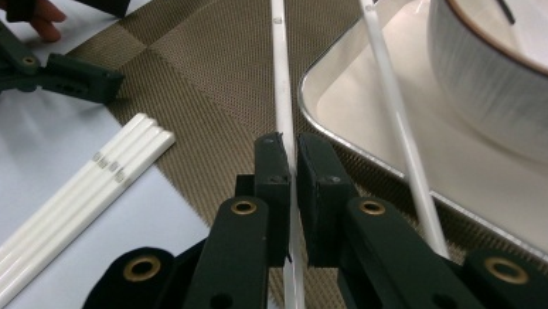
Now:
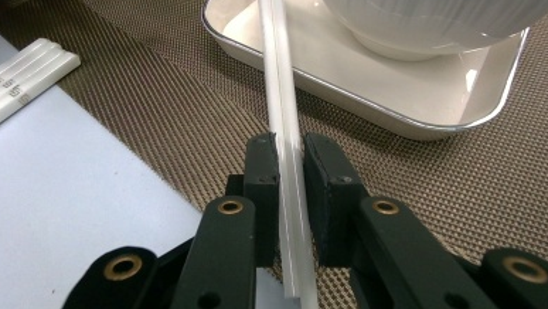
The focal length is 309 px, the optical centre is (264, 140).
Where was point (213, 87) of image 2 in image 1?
hidden
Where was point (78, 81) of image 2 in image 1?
[173, 160]
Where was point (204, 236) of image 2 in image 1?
on the gripper
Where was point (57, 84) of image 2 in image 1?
[154, 164]
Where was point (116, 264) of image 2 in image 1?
on the gripper
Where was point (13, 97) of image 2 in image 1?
[118, 182]
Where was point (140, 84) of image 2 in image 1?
[233, 168]
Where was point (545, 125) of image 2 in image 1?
out of view
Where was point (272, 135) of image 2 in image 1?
on the gripper
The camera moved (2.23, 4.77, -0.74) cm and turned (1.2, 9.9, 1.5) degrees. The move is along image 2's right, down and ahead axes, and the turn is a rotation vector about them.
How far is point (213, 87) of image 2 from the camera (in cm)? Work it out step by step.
In image 1: hidden, so can't triangulate
Depth by eye ≈ 15.8 cm
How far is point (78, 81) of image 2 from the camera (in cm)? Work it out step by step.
In image 1: (173, 160)
Lens distortion: small
Corrected for the turn = (173, 160) rotated by (-1.2, -9.9, -1.5) degrees = (112, 171)
Disparity in y = 171 - 81 = 90 px
Pixels from centre = 171 - 140 = 31 px
Depth = (focal length · move down - pixels from centre · move ahead) / disparity = (309 · 4.77 - 31 · (-0.74)) / 90 = (1473.93 - (-22.94)) / 90 = 1496.87 / 90 = 16.6 cm
